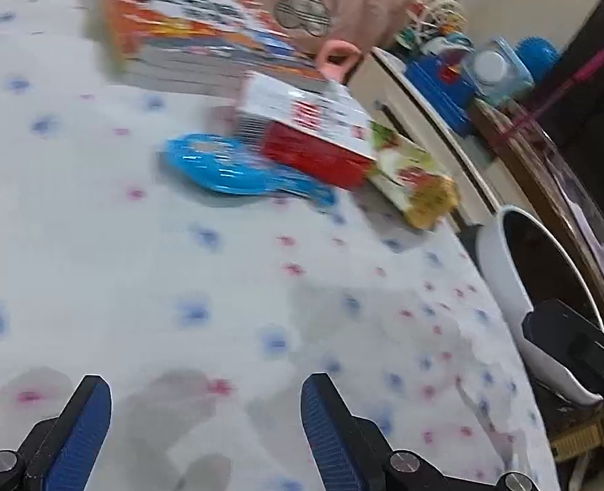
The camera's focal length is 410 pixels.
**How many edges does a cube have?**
A cube has 12 edges.

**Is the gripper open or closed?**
It is open

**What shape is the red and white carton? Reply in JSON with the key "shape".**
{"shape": "rectangular box"}

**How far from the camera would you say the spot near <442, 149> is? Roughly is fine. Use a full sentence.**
The distance from the camera to the spot near <442, 149> is 1149 mm.

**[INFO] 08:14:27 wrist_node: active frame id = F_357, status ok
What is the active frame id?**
The active frame id is F_357.

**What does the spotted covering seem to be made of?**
Fabric or cloth

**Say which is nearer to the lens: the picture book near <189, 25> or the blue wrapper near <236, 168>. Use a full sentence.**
Comparing the picture book near <189, 25> and the blue wrapper near <236, 168>, the smaller distance from the camera belongs to the blue wrapper.

